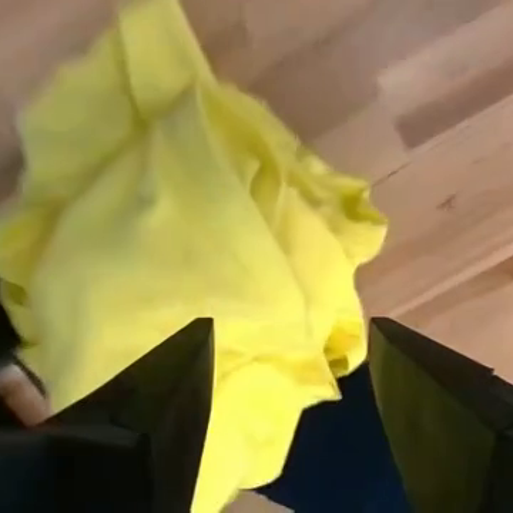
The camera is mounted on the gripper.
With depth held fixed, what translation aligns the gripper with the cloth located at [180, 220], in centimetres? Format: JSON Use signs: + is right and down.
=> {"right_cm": -3.7, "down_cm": -1.2}
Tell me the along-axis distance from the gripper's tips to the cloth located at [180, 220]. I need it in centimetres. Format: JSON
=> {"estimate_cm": 6.4}
